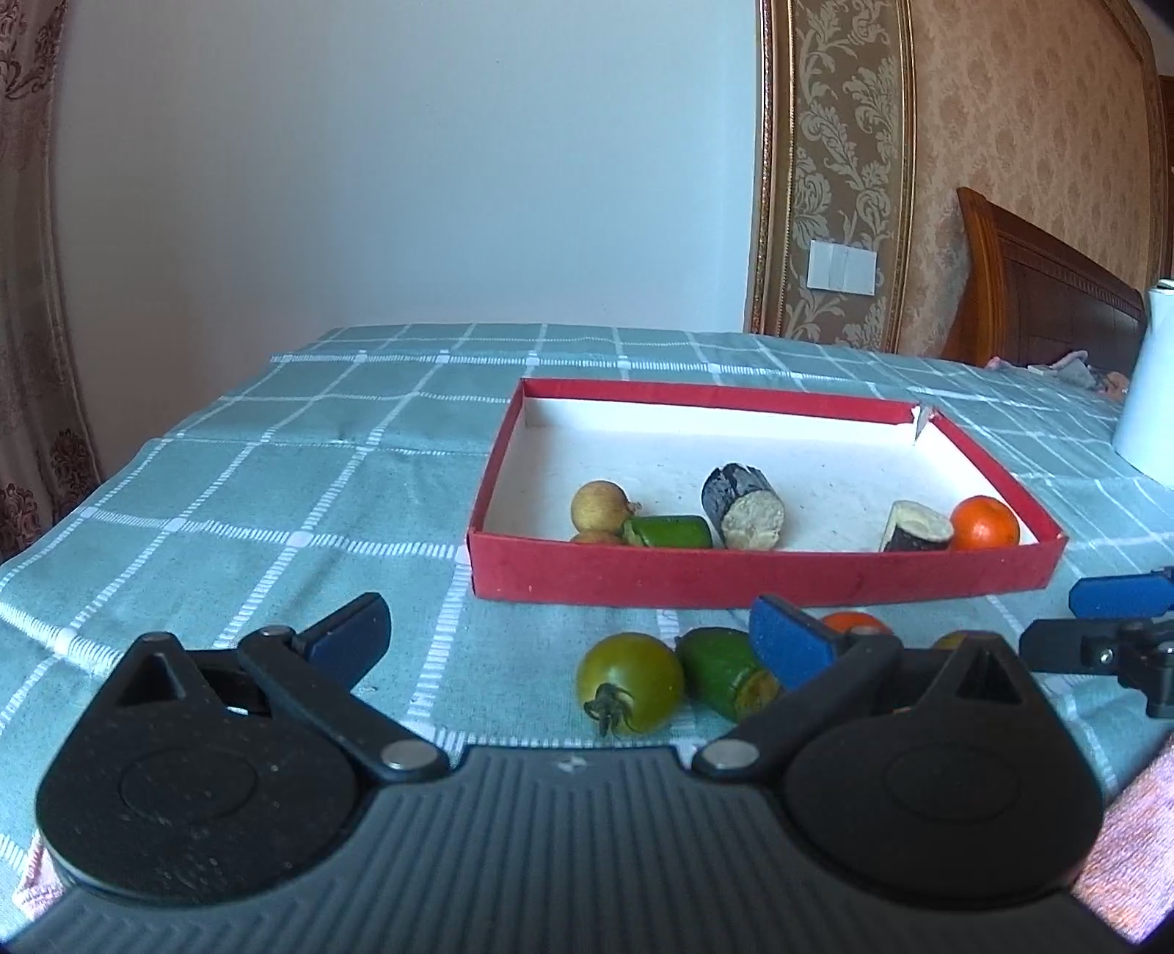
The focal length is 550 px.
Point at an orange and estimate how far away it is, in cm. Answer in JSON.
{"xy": [984, 521], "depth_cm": 22.9}
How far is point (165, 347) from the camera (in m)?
0.738
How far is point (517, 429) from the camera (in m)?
0.345
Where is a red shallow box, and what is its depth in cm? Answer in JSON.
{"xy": [837, 459], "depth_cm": 35.4}
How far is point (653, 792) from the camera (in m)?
0.054
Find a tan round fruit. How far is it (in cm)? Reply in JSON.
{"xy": [601, 505], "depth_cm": 24.5}
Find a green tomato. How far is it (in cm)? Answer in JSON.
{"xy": [629, 680], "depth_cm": 15.6}
